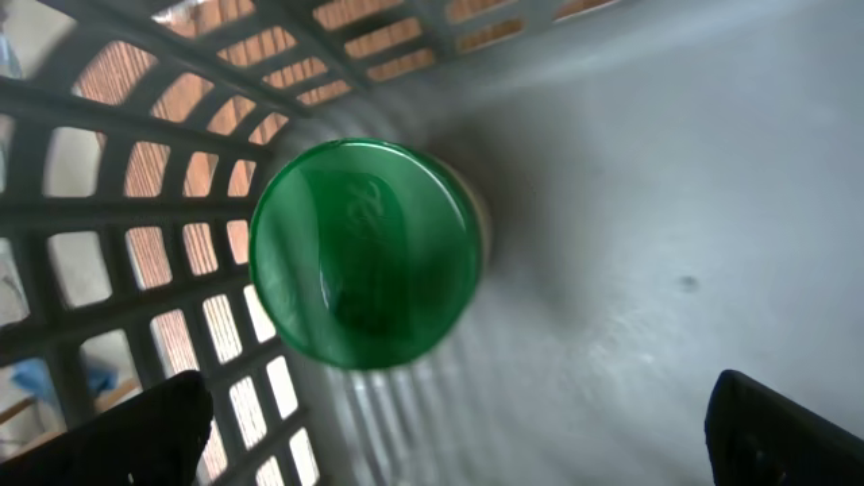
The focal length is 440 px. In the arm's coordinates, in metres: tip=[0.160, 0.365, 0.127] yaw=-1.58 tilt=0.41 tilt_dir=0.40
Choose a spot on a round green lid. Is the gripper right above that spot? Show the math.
Round green lid: at (367, 245)
Spot straight below the gripper: (472, 299)
Offset right in the picture ≈ -0.021 m
Offset up in the picture ≈ 0.032 m
Picture right, in the arm's axes = (cos(yaw), sin(yaw)) = (cos(-1.58), sin(-1.58)) = (-0.009, -1.000)
Picture up, in the arm's axes = (-sin(yaw), cos(yaw)) = (1.000, -0.009)
Move = offset right · picture right + offset up · picture up = -0.021 · (-0.009, -1.000) + 0.032 · (1.000, -0.009) = (0.032, 0.021) m
Goal = tip + move = (0.160, 0.365) + (0.032, 0.021) = (0.192, 0.386) m
Length of the move = √(0.032² + 0.021²) = 0.038 m
Lined up (within 0.02 m)? 0.038 ≥ 0.02, so no
